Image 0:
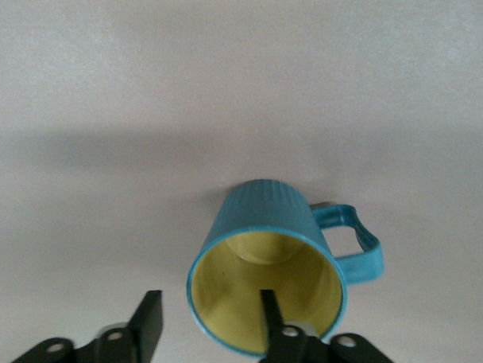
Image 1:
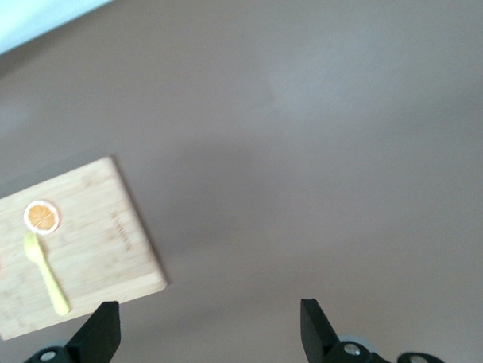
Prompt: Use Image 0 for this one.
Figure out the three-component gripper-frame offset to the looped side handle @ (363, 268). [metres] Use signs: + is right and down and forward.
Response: (0.082, -0.019, 0.002)

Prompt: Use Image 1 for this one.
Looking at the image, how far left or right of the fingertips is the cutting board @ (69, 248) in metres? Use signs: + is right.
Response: -0.254

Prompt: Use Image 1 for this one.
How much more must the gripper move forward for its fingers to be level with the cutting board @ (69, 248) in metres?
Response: 0.341

